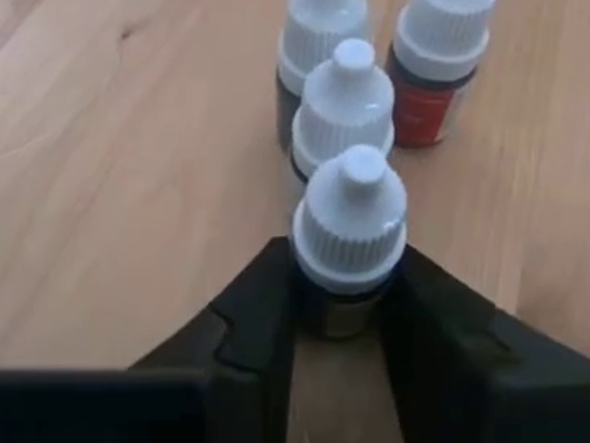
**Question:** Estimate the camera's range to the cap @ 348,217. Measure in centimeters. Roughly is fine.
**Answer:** 7 cm.

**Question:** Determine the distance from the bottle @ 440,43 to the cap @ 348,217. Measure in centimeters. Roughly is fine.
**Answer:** 5 cm.

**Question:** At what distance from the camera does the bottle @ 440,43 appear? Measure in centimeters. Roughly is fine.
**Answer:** 10 cm.

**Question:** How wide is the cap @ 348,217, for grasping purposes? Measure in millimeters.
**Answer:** 16 mm.

